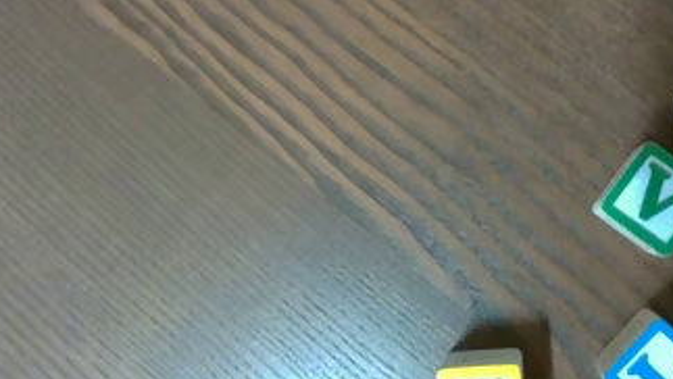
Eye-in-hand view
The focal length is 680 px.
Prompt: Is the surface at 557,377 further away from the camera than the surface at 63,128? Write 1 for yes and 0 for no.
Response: 0

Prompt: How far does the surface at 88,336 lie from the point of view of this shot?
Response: 30.9 cm

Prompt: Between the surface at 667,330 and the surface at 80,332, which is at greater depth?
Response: The surface at 80,332

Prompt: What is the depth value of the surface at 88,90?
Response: 31.4 cm

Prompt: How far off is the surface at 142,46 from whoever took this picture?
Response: 30.8 cm

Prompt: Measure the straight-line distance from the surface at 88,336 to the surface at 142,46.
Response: 12.4 cm

